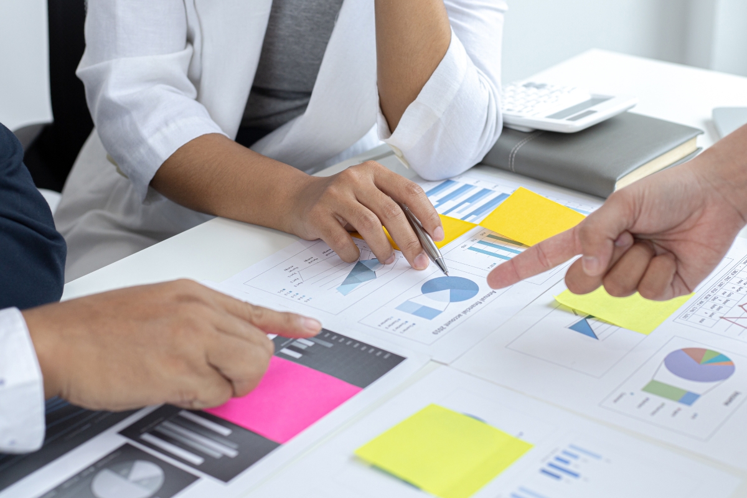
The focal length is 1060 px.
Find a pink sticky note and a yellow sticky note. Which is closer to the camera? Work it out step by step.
Pink sticky note: at (286, 401), depth: about 63.0 cm
Yellow sticky note: at (624, 309), depth: about 69.8 cm
Comparison: 63.0 < 69.8
Closer: pink sticky note
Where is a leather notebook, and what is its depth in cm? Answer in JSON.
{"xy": [596, 152], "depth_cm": 88.3}
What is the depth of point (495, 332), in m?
0.681
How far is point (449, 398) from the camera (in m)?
0.623
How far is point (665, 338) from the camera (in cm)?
66.7
